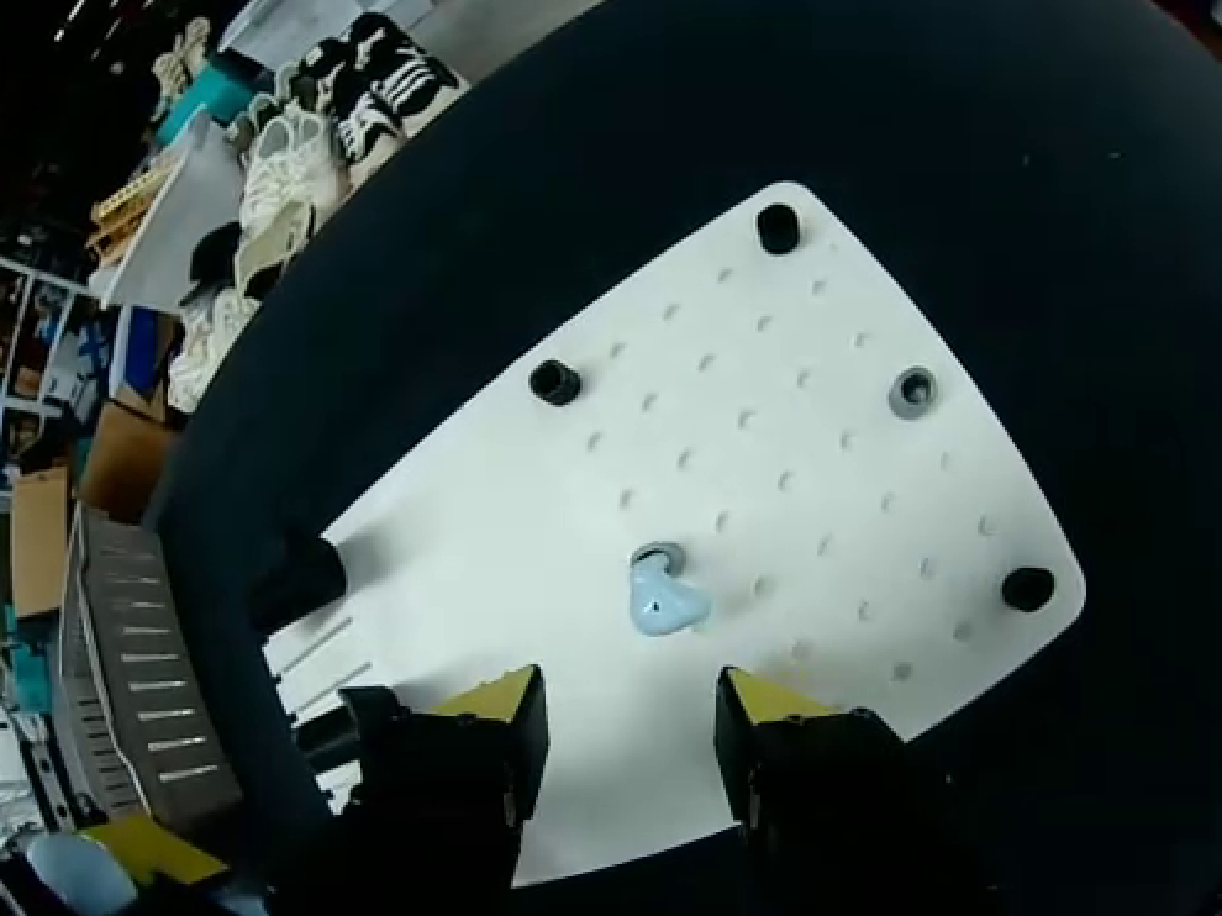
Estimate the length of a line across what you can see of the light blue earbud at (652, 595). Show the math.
Physical size ≈ 1.3 cm
Edges: (631, 608), (682, 578)
Size in the image = √((682 − 631)² + (608 − 578)²) = 59 px
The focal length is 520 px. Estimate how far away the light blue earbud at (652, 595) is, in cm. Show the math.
Depth = focal length × physical size / size in the image = 520 × 1.3 / 59 = 11.5 cm
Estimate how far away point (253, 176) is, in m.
0.55
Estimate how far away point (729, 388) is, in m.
0.14
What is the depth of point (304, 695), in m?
0.19
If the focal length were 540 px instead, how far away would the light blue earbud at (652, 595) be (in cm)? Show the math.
Depth = focal length × physical size / size in the image = 540 × 1.3 / 59 = 11.9 cm
